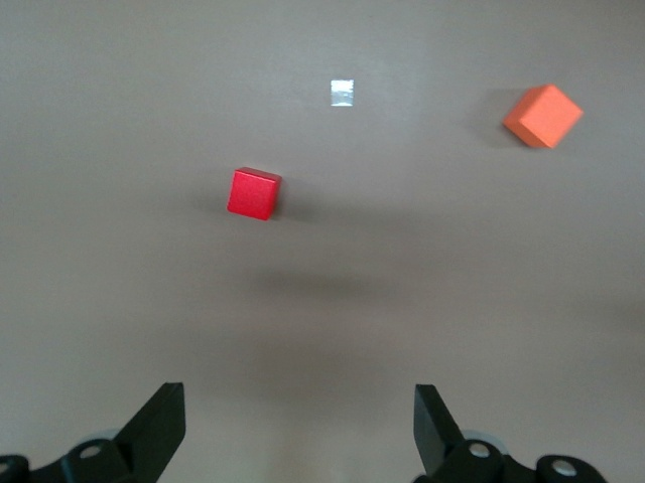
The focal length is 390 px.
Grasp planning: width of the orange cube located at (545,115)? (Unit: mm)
I'd say 63 mm.
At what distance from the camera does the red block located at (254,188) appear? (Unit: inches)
Its depth is about 17.7 in.
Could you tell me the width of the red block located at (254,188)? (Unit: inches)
roughly 2.1 in
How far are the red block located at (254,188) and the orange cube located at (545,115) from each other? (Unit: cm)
Straight line: 33.0 cm.
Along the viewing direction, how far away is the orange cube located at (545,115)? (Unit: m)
About 0.419 m.
